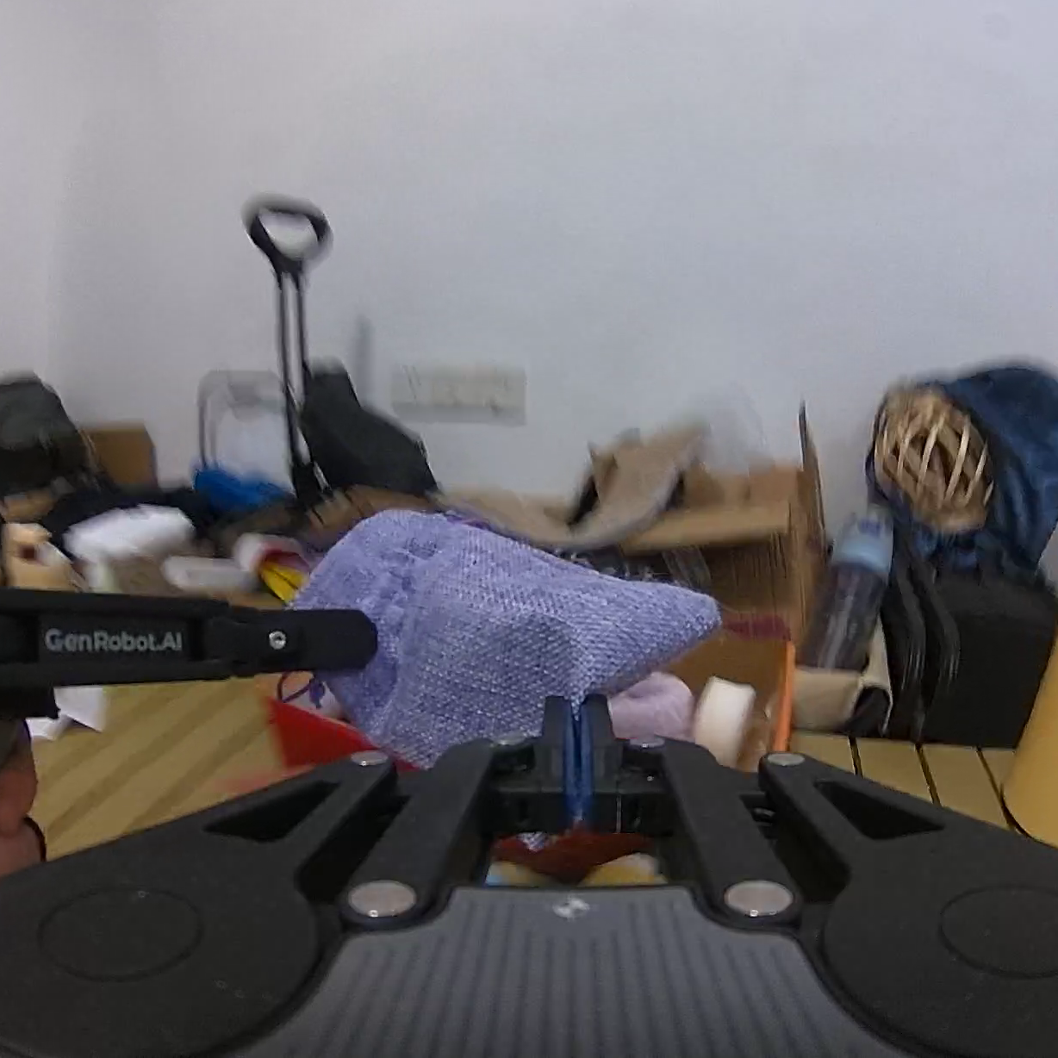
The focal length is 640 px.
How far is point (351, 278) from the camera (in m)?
1.06
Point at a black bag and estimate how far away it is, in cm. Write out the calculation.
Position in the image: (353, 445)
Edges: (326, 480), (385, 418)
Size in the image = sqrt((385 - 326)^2 + (480 - 418)^2) = 86 px
Physical size: about 13.1 cm
Depth = focal length * physical size / size in the image = 640 * 13.1 / 86 = 97.5 cm
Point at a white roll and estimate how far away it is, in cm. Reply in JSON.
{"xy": [726, 706], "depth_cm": 42.7}
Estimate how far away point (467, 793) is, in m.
0.08
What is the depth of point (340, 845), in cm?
6.8
